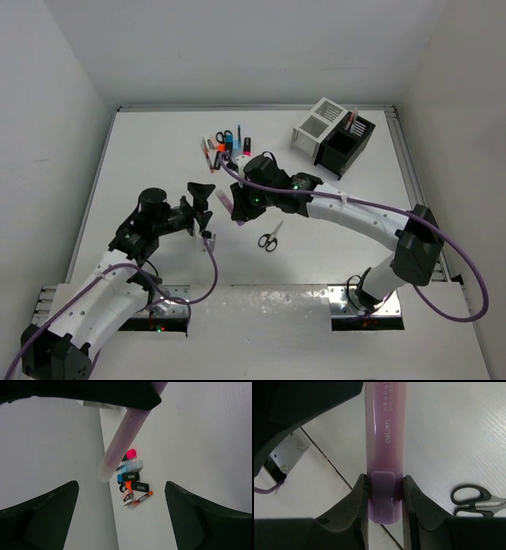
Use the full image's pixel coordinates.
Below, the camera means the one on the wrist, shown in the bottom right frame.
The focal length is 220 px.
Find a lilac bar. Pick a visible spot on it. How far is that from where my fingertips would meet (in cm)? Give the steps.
Where the fingertips would meet: at (386, 479), depth ≈ 14.9 cm
Lilac bar: at (386, 421), depth ≈ 12.1 cm
Ahead = object depth - fingertip depth = 12.1 - 14.9 = -2.8 cm
Right of the fingertips ≈ 0.0 cm
Down from the fingertips ≈ -3.6 cm
Straight-line distance = √(ahead² + right² + down²) = √((-2.8)² + 0.0² + (-3.6)²) = 4.6 cm
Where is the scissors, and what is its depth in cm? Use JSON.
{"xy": [498, 503], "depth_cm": 28.1}
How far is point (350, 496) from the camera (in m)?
0.101
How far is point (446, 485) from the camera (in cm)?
30.3
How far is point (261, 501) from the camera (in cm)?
44.1
